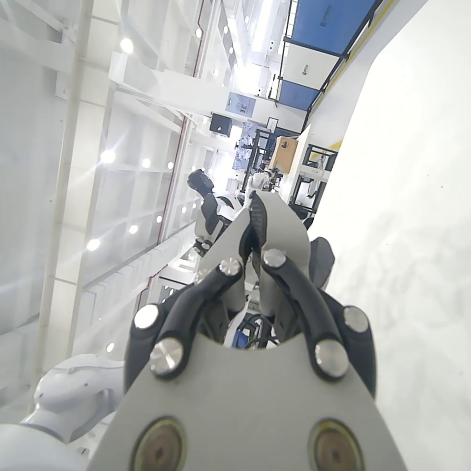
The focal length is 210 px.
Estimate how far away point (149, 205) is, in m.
4.580
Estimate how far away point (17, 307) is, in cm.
277.1
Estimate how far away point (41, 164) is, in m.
2.563
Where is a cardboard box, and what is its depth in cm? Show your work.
Pixel: (285, 147)
Endpoints: (278, 169), (289, 137)
Size in pixels = sqrt((289 - 278)**2 + (169 - 137)**2) = 34 px
Real size ~ 28.1 cm
Depth = focal length * real size / size in pixels = 210 * 28.1 / 34 = 173.6 cm
